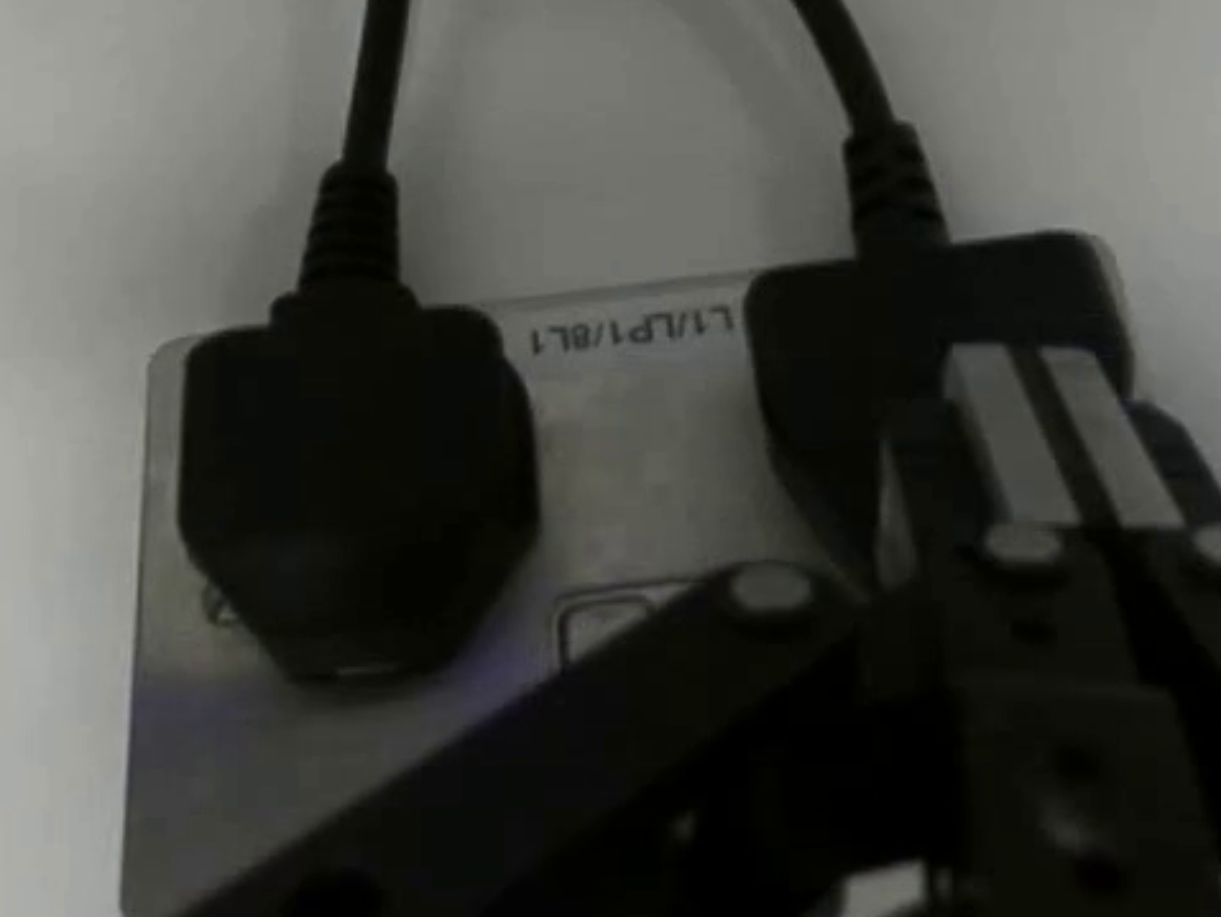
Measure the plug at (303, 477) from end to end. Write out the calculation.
Real size ≈ 4.9 cm
Opposite edges: (193, 556), (500, 336)
Size in the image = √((500 − 193)² + (556 − 336)²) = 378 px
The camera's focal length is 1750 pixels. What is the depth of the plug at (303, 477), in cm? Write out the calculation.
Depth = focal length × real size / size in the image = 1750 × 4.9 / 378 = 22.7 cm
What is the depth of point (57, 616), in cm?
24.6
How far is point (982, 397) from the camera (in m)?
0.152
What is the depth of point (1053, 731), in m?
0.098
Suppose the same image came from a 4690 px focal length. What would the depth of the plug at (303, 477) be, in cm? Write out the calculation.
Depth = focal length × real size / size in the image = 4690 × 4.9 / 378 = 60.8 cm
